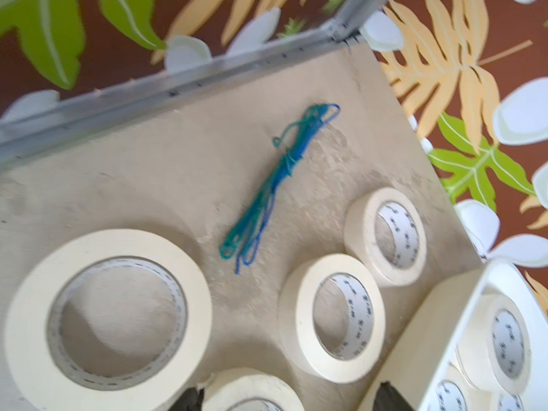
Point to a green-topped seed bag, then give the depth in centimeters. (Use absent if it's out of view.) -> absent
